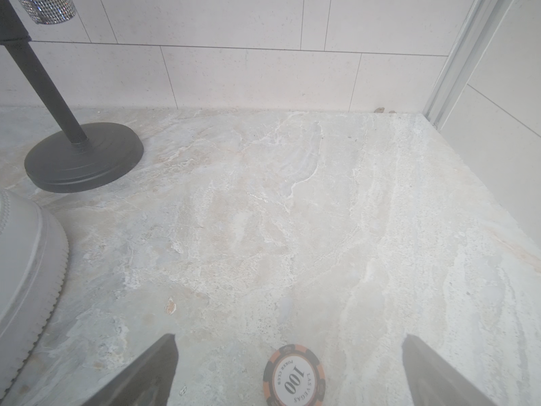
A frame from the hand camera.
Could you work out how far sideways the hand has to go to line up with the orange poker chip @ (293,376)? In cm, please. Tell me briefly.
It comes to 0.3 centimetres to the right.
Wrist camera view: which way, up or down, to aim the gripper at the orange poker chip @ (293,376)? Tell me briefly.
Down from the camera's view.
